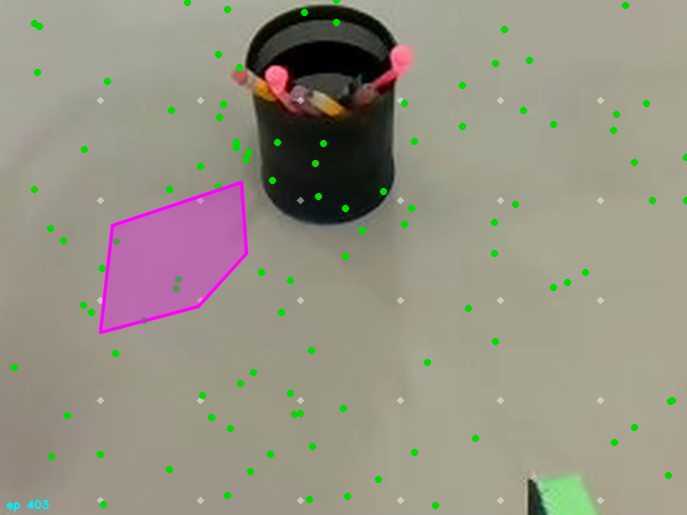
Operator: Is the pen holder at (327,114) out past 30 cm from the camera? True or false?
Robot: True
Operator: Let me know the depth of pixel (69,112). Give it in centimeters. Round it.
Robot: Close to 59 cm.
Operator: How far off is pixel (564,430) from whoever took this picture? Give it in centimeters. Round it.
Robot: Its depth is about 47 cm.
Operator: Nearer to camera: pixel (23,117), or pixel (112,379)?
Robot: Pixel (112,379), it seems.
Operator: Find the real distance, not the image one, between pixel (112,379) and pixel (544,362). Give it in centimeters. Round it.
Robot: That's roughly 24 cm.
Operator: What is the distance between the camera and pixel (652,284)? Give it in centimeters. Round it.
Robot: It's about 52 cm away.
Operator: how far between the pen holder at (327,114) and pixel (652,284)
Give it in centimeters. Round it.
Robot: roughly 22 cm
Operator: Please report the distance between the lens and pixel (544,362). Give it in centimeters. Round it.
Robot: It's 50 cm away.
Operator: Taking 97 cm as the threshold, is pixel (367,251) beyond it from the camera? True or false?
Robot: False
